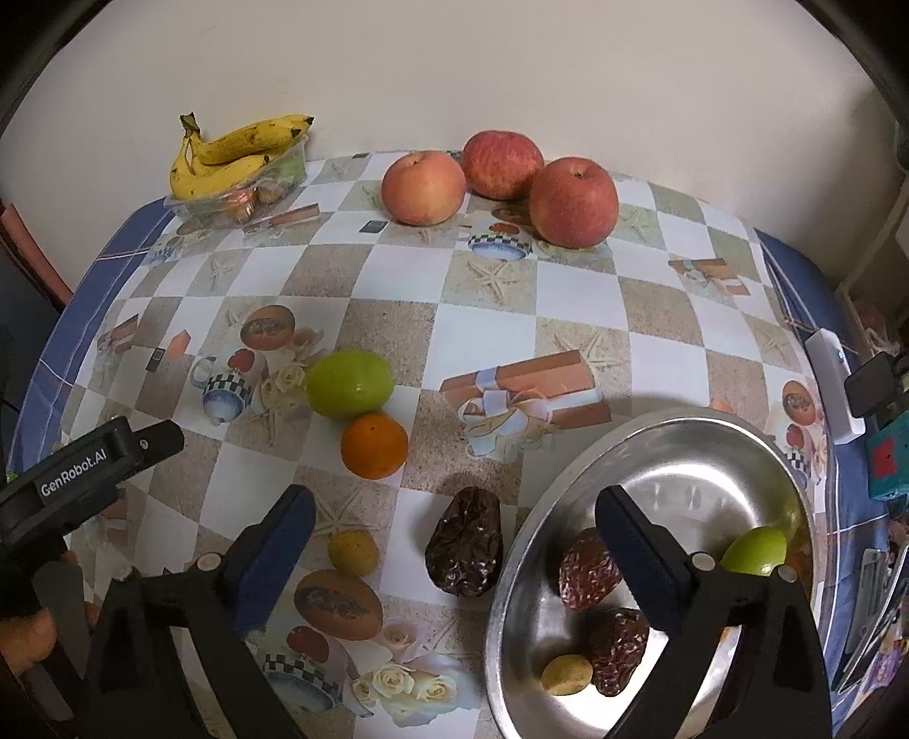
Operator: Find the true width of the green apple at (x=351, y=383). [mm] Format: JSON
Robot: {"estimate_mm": 49}
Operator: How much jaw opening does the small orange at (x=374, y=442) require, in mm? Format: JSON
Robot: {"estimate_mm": 34}
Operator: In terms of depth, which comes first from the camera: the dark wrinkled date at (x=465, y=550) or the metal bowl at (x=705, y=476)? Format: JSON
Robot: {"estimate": "dark wrinkled date"}
